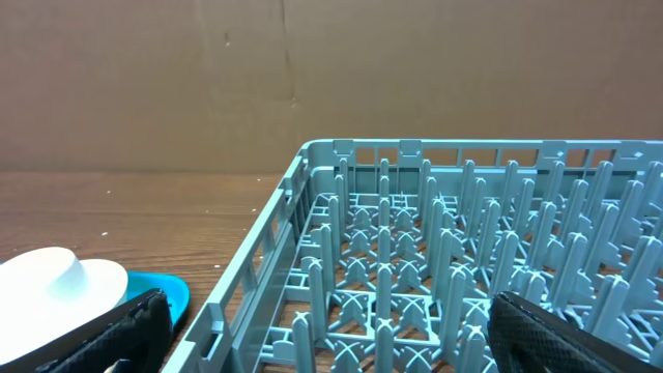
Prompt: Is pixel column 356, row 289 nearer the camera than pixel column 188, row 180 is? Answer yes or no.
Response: Yes

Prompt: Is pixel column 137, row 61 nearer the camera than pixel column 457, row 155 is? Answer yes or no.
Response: No

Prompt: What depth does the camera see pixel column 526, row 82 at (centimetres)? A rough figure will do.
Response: Around 54 cm

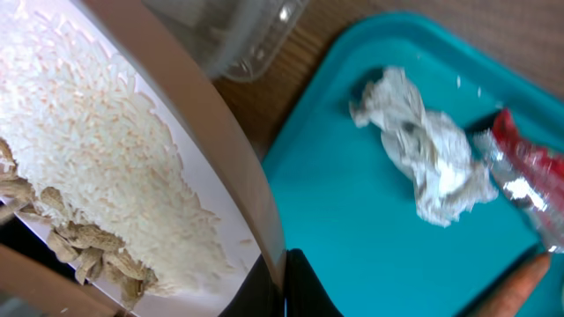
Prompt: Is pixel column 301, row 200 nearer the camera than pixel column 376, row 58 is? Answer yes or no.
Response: No

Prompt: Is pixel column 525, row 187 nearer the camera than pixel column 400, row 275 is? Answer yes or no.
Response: Yes

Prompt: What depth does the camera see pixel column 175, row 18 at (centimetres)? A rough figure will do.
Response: Around 22 cm

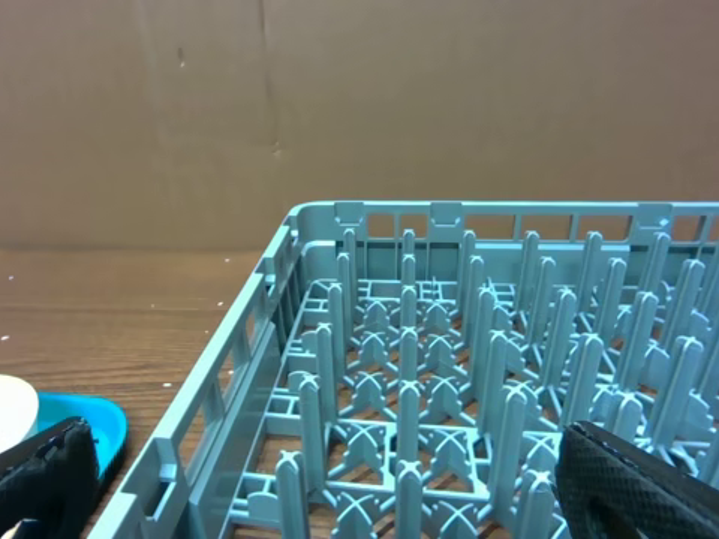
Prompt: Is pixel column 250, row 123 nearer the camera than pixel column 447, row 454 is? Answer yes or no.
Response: No

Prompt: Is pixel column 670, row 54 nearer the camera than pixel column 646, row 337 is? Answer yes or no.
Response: No

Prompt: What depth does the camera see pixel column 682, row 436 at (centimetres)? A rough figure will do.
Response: Around 33 cm

